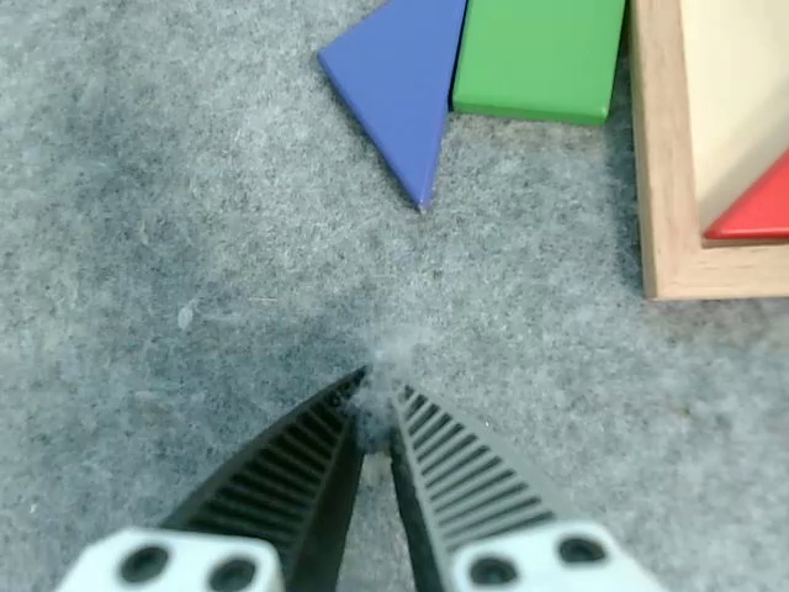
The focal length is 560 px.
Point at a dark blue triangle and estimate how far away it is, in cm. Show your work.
Pixel: (401, 86)
Opposite edges: (331, 85), (448, 105)
Apparent size = sqrt((448 - 331)^2 + (105 - 85)^2) = 119 px
Physical size ≈ 2.9 cm
Distance from the camera = focal length * physical size / apparent size = 560 * 2.9 / 119 = 13.6 cm
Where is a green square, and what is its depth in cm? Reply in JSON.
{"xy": [539, 56], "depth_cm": 12.8}
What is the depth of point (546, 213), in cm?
13.2
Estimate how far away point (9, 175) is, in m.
0.161
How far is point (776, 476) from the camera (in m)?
0.118
